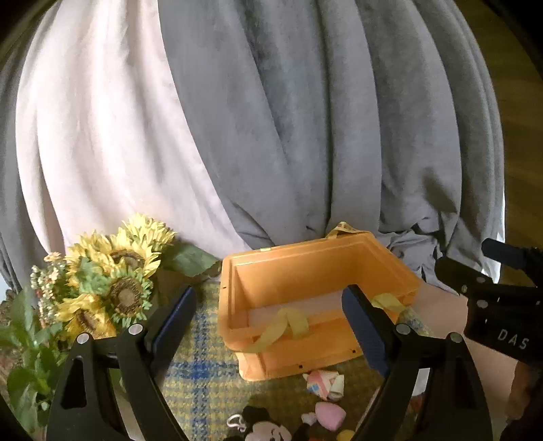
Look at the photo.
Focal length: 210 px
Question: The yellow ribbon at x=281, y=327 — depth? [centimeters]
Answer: Its depth is about 22 centimeters.

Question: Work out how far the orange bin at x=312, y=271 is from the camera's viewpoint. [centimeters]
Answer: Around 41 centimeters.

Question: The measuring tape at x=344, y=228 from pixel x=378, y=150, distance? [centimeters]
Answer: Around 16 centimeters, point to point.

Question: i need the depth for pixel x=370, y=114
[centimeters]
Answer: Approximately 28 centimeters.

